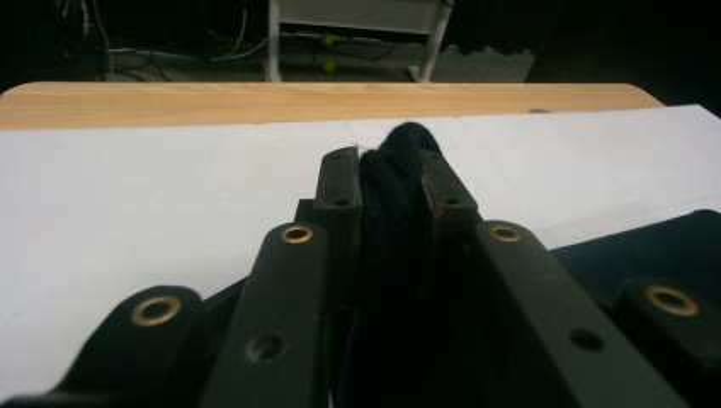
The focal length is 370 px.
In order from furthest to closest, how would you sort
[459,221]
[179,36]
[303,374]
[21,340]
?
[179,36] > [21,340] > [459,221] > [303,374]

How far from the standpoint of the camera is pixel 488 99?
461 mm

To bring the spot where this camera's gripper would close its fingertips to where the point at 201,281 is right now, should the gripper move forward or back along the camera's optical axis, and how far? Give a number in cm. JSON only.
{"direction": "forward", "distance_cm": 10.0}

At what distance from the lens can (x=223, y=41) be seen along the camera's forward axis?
1.59 m

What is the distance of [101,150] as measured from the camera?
0.26m

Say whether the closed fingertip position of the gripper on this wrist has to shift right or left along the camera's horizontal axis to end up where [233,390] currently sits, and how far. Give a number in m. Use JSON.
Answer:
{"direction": "left", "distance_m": 0.020}

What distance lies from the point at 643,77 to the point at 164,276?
1378 mm

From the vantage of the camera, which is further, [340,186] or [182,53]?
[182,53]

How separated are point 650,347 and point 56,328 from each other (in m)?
0.23

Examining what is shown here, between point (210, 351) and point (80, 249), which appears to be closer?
point (210, 351)

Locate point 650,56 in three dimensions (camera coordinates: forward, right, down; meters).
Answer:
(1.099, 0.869, -0.443)

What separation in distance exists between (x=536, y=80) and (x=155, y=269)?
58.87 inches

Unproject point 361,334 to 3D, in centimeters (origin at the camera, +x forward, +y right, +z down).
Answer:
(9.1, 0.0, 3.2)

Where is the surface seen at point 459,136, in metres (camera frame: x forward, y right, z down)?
(0.357, 0.096, -0.065)

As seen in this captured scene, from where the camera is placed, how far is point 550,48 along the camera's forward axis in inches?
53.57

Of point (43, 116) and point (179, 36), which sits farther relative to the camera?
point (179, 36)

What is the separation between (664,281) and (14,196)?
1.019ft

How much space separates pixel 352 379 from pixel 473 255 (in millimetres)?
47

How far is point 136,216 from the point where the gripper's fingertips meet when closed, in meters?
0.19

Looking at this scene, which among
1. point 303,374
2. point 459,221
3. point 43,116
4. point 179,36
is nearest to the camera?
point 303,374

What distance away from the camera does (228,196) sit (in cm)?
25.3

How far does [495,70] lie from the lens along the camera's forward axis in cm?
217.3

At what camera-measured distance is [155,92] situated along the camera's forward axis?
0.35 metres

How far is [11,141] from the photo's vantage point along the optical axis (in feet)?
0.83

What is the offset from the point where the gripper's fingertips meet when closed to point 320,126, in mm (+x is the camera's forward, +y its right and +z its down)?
(219, -40, -64)

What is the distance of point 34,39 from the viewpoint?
1.08 metres

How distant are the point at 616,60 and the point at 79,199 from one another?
4.771 feet
